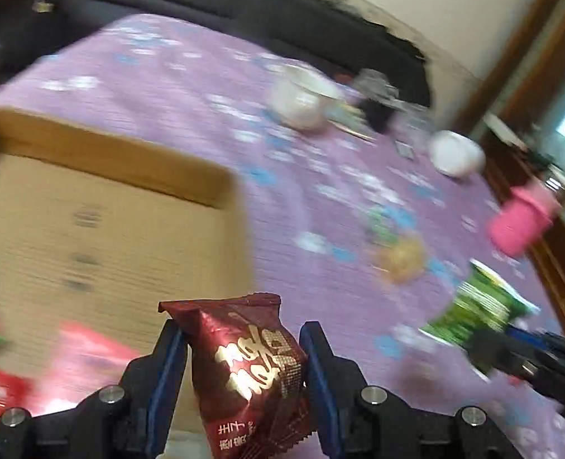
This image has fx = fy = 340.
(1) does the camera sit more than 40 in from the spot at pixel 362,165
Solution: No.
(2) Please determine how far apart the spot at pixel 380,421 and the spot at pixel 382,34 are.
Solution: 67.9 in.
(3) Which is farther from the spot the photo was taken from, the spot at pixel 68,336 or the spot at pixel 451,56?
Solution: The spot at pixel 451,56.
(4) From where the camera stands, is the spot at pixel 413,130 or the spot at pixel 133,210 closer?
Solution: The spot at pixel 133,210.
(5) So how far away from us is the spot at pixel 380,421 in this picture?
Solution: 2.7 in.
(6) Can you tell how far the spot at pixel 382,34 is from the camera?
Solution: 55.5 in.
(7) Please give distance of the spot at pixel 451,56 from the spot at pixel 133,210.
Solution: 76.7 in.
